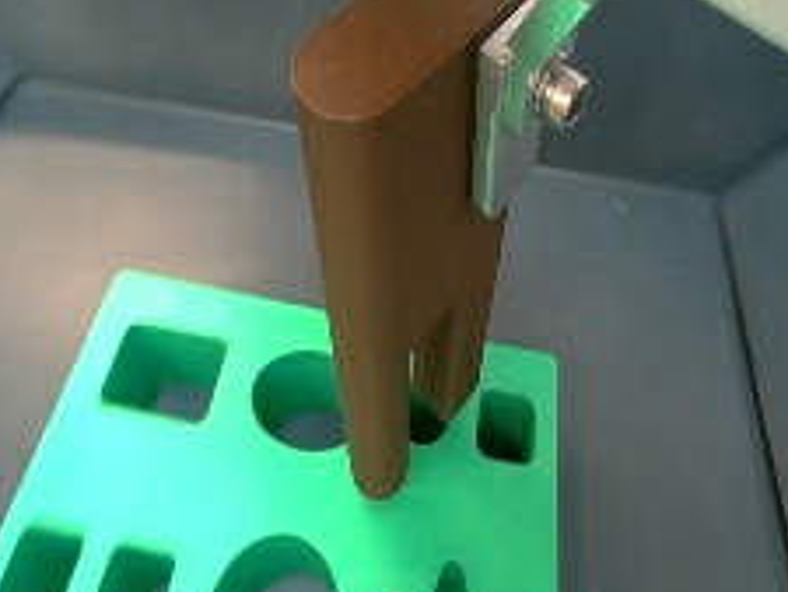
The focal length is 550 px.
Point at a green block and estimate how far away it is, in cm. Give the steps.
Pixel: (162, 474)
Edges: (22, 486), (555, 486)
Apparent span = 555 - 22 = 533 px
Real span: about 22.9 cm
Depth = focal length * real span / apparent span = 550 * 22.9 / 533 = 23.6 cm
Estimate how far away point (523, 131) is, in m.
0.13
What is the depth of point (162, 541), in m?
0.22
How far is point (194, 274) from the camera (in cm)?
34.6
